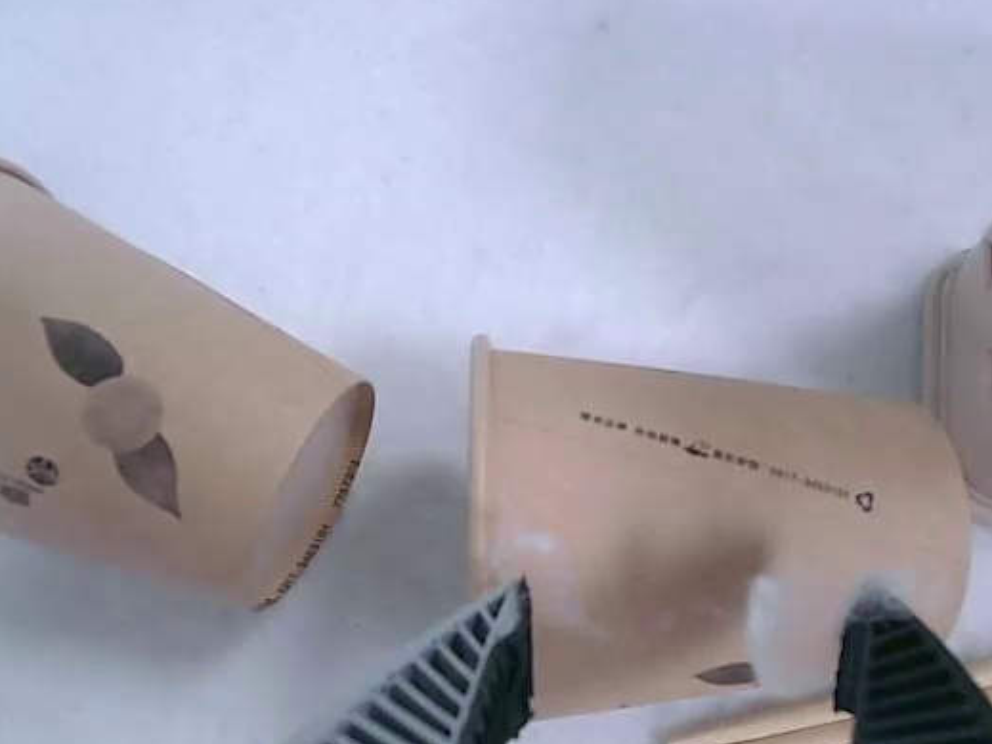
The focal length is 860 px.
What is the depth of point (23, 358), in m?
0.14
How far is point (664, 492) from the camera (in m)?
0.14
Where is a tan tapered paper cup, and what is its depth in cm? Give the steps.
Position in the image: (155, 433)
Opposite edges: (90, 556), (175, 270)
Size in the image = sqrt((175 - 90)**2 + (556 - 270)**2) = 298 px
Real size ~ 5.5 cm
Distance from the camera = focal length * real size / size in the image = 860 * 5.5 / 298 = 15.9 cm
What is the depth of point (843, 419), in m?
0.15
